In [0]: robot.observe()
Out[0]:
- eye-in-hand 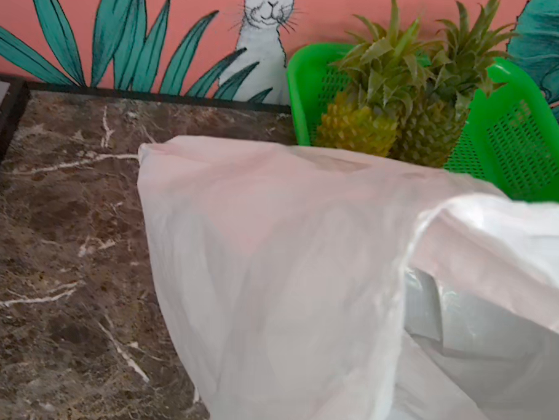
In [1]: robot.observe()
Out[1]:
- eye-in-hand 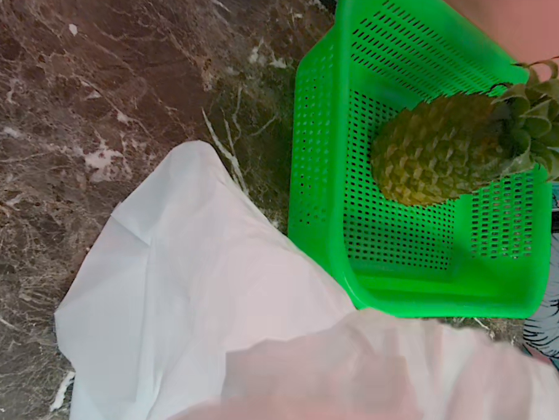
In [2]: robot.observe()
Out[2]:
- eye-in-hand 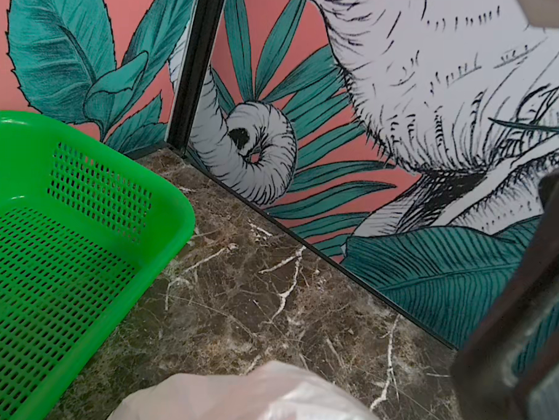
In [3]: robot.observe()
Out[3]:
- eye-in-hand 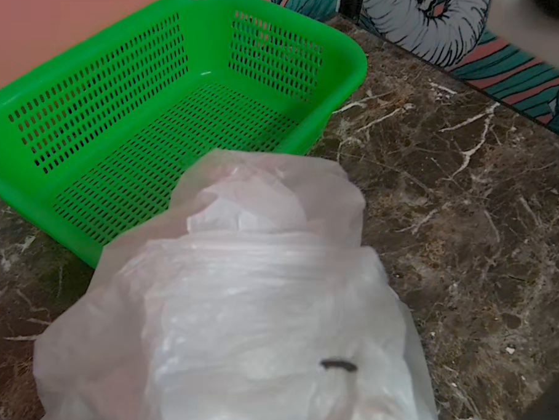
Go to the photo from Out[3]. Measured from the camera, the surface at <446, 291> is 410 mm away.
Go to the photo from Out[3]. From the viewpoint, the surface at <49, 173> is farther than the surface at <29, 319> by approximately 89 mm.
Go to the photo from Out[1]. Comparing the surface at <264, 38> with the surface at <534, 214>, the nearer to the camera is the surface at <264, 38>.
